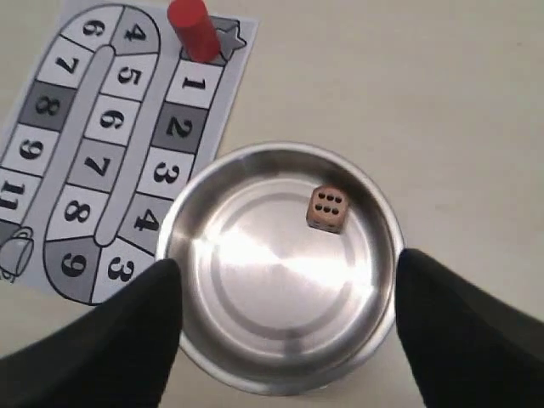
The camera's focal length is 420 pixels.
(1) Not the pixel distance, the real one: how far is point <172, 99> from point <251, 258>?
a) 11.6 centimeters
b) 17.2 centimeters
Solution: b
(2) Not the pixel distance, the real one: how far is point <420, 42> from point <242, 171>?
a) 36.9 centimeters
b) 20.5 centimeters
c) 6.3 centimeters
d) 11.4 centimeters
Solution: b
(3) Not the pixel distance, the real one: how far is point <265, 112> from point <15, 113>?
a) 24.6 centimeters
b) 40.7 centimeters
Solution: a
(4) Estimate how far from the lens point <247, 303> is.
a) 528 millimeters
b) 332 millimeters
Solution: b
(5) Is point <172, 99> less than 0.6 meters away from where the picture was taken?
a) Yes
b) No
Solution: a
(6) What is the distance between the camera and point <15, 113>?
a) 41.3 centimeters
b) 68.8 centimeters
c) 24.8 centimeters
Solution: a
